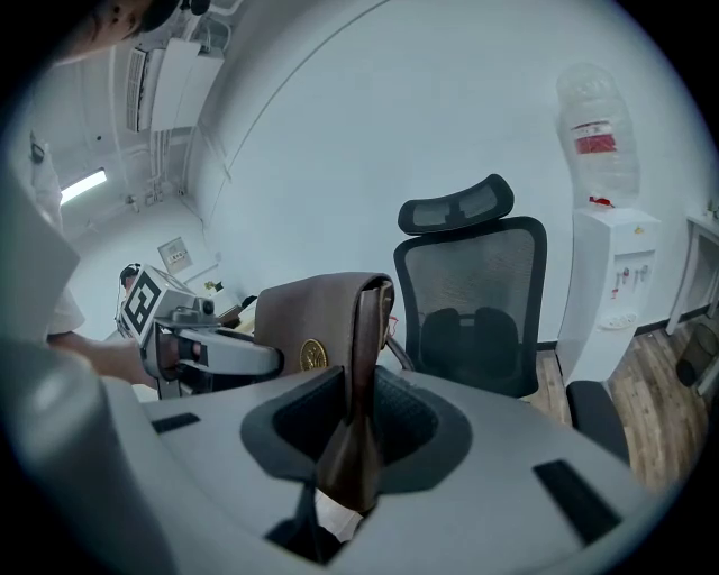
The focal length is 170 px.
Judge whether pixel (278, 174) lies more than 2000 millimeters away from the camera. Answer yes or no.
No
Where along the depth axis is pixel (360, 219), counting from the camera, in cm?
92.8
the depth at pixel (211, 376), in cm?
12.5
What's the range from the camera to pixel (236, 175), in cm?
127.0
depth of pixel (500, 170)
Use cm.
49.5
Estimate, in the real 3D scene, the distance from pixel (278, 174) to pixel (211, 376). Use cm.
135.9
